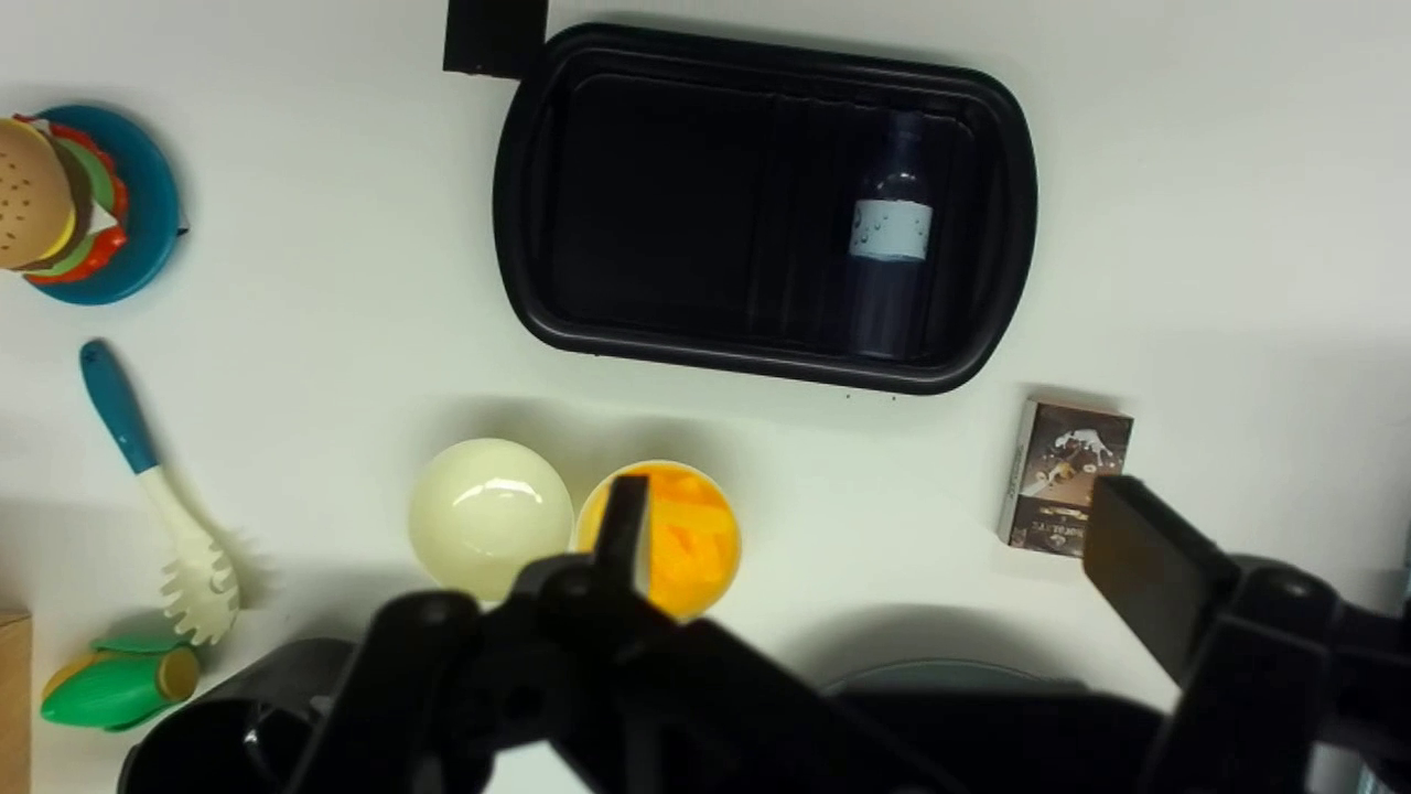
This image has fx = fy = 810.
What's the black tray's width, in mm? Reply in plain English. Answer: The width across the black tray works out to 155 millimeters.
How long is the black tray physically, in mm? Reply in plain English. Answer: At full length, the black tray measures close to 259 millimeters.
